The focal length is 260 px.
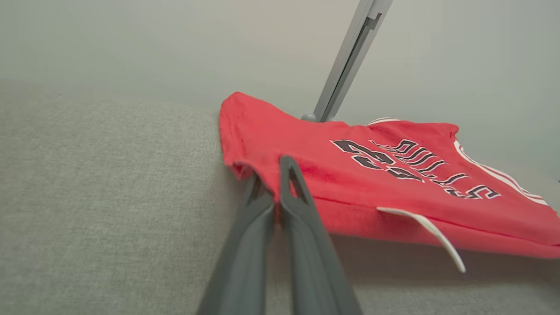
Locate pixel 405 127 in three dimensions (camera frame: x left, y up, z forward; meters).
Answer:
(-0.203, 0.048, 0.418)

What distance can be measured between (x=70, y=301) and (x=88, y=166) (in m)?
0.103

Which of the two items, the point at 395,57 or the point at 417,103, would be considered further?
the point at 417,103

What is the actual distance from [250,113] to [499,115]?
2.596 feet

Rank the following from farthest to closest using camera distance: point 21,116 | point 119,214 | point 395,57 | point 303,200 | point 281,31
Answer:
point 395,57 > point 281,31 > point 21,116 > point 119,214 > point 303,200

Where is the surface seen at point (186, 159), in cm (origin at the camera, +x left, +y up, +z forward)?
(8.3, -0.2, 23.4)

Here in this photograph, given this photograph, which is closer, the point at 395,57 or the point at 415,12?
the point at 415,12

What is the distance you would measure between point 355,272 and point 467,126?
75.6cm

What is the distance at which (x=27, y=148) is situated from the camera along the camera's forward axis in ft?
0.647

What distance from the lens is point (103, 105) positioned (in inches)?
10.97

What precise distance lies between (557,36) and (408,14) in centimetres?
41.2

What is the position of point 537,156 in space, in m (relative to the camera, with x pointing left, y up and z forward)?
(-0.877, 0.002, 0.849)

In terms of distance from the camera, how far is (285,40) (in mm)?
540

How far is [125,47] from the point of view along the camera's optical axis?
0.512 m

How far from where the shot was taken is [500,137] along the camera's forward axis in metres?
0.781

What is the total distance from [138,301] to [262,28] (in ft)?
1.674

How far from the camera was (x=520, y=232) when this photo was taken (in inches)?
7.87

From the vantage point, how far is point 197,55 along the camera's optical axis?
1.766 ft

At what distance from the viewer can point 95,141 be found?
0.737ft

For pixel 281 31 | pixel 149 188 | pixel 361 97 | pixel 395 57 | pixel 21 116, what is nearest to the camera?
pixel 149 188

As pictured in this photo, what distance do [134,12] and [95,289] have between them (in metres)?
0.513

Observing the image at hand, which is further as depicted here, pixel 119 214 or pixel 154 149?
pixel 154 149

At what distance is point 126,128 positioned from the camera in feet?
0.823
